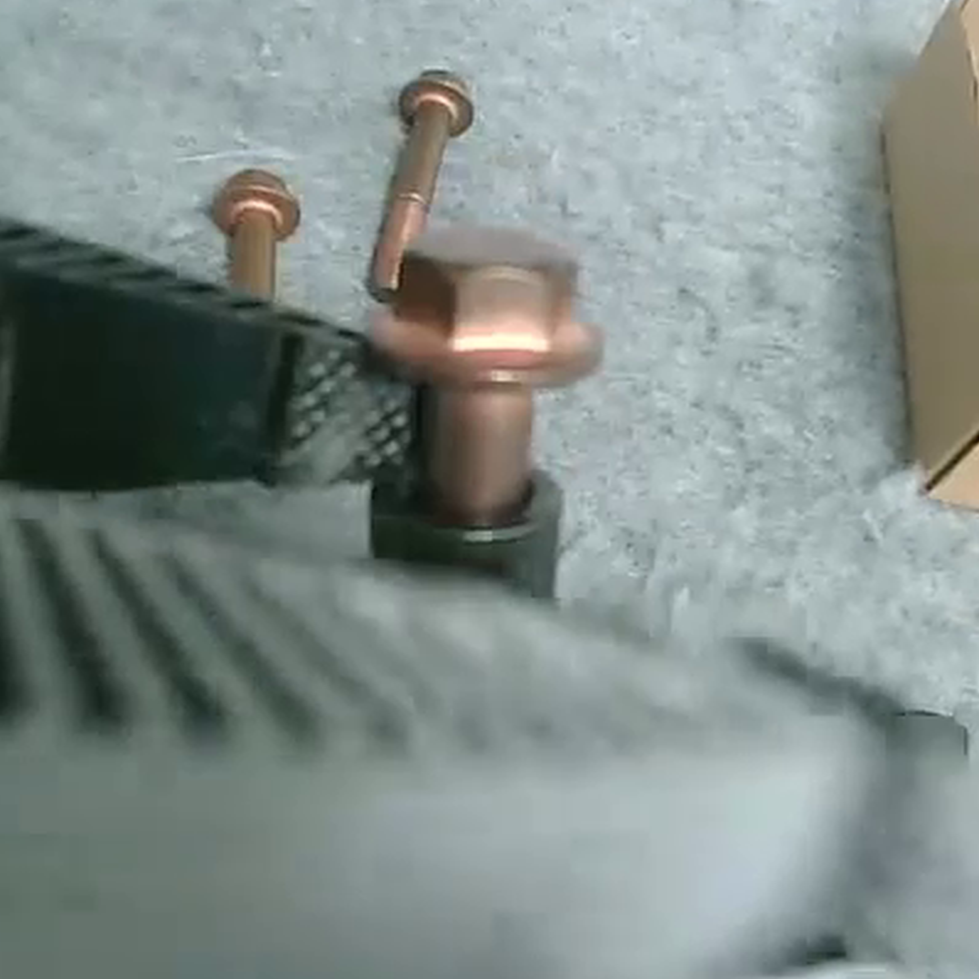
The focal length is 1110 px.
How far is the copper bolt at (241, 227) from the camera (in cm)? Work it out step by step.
True size ≈ 1.6 cm
Opposite edges: (213, 218), (278, 240)
Size in pixels = sqrt((278 - 213)^2 + (240 - 218)^2) = 69 px
Distance = focal length * true size / size in pixels = 1110 * 1.6 / 69 = 25.7 cm
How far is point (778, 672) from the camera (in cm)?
23.7
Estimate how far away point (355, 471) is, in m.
0.102
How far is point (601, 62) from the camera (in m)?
0.364
